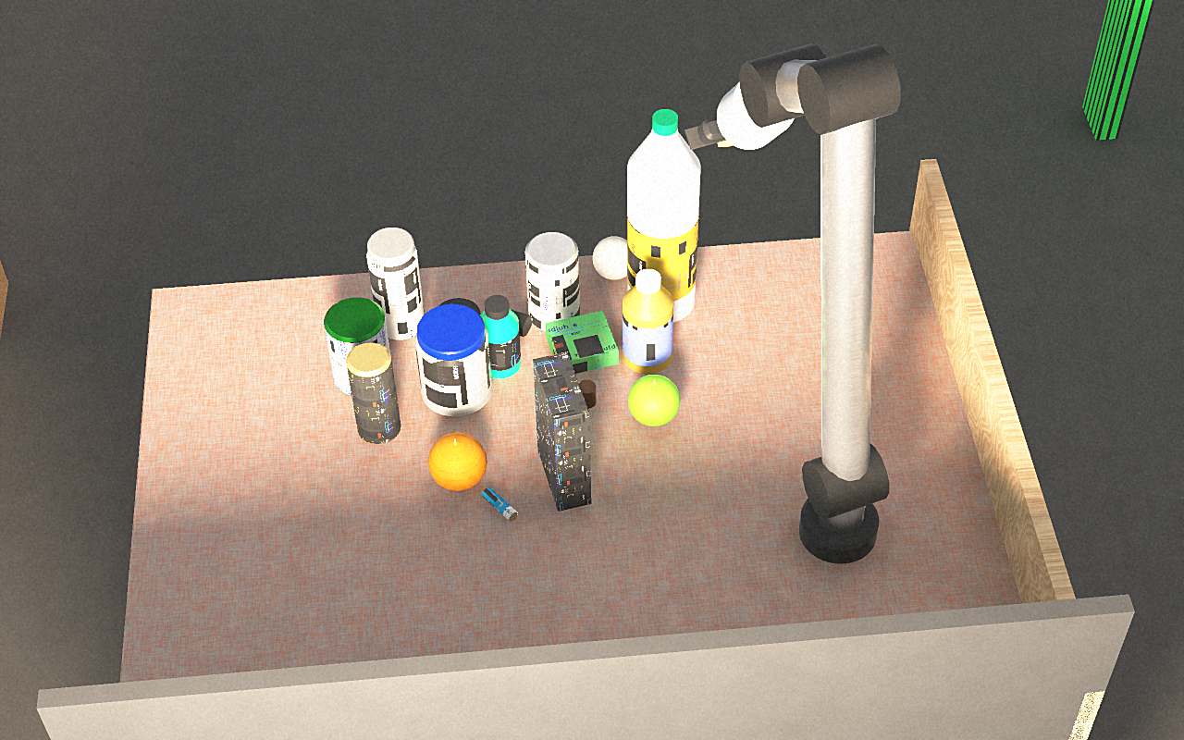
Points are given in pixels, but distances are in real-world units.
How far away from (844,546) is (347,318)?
653 mm

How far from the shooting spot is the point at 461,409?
7.458 feet

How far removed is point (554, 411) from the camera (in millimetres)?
2073

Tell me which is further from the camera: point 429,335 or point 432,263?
point 432,263

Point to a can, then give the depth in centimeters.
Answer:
(374, 392), 218.5 centimeters

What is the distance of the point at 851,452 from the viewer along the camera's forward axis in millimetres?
2028

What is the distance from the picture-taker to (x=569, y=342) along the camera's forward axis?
233.1 cm

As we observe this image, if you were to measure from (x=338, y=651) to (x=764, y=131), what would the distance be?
739 millimetres

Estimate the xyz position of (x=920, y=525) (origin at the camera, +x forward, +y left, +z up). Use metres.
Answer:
(2.173, -0.384, -0.182)

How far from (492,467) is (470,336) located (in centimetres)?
16.1

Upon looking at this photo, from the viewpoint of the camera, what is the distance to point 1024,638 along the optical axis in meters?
1.80

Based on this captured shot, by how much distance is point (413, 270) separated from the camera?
2293 mm

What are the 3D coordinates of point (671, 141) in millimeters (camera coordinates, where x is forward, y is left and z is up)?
(2190, -93, 268)

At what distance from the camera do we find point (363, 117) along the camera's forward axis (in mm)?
3859

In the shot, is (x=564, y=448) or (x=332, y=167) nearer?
(x=564, y=448)

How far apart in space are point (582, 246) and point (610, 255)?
3.981ft

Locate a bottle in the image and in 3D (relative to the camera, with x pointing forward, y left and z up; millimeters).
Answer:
[502, 337], at (2272, 109, 40)

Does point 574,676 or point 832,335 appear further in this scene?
point 832,335

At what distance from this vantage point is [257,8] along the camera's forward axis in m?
4.10
